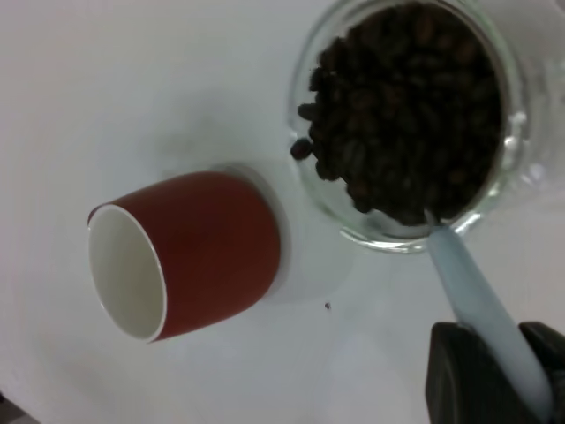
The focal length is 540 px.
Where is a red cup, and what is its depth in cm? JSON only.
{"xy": [185, 249], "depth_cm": 28.0}
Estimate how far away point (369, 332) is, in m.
0.31
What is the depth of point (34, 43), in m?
0.49
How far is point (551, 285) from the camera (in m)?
0.23
